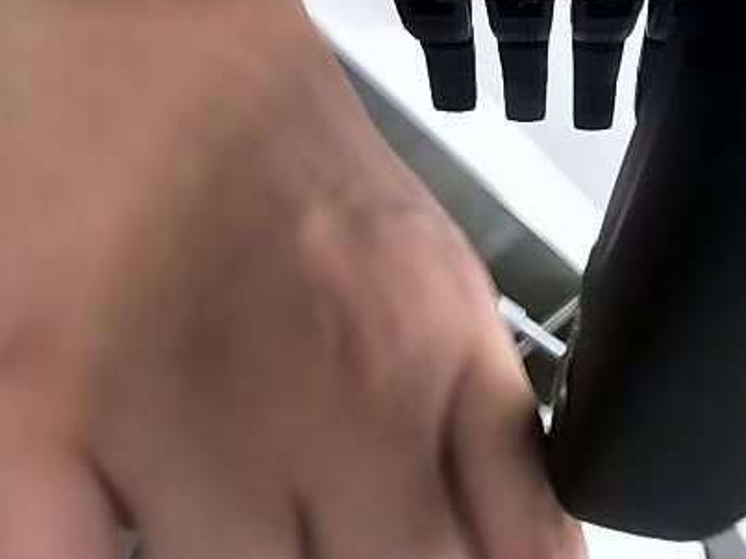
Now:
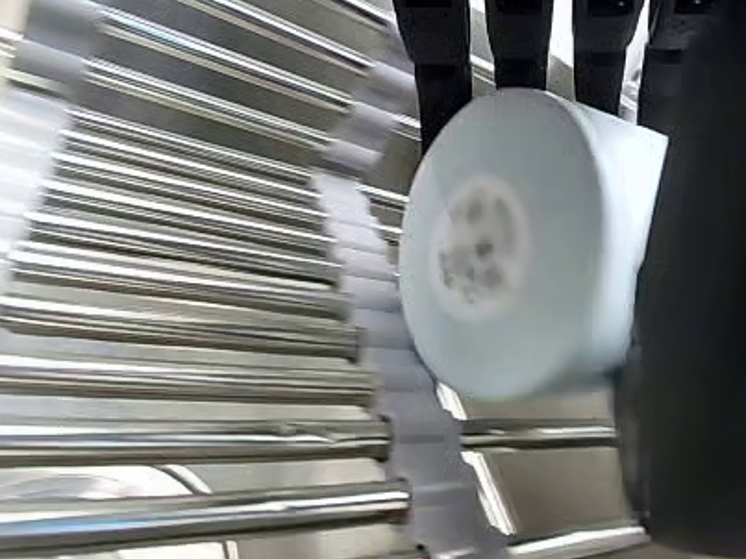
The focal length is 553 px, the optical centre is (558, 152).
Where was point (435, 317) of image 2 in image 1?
out of view
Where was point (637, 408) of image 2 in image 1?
on the gripper
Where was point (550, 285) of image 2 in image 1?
out of view
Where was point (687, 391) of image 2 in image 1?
on the gripper
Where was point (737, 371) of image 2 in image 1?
on the gripper
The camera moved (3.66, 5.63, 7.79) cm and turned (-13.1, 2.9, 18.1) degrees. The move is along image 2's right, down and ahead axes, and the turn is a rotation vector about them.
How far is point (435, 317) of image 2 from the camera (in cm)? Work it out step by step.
Same point in image 1: out of view, so can't triangulate
Depth ≈ 10.9 cm
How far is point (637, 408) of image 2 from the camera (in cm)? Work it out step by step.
Same point in image 1: it moves with the camera, so can't triangulate
Depth ≈ 7.4 cm
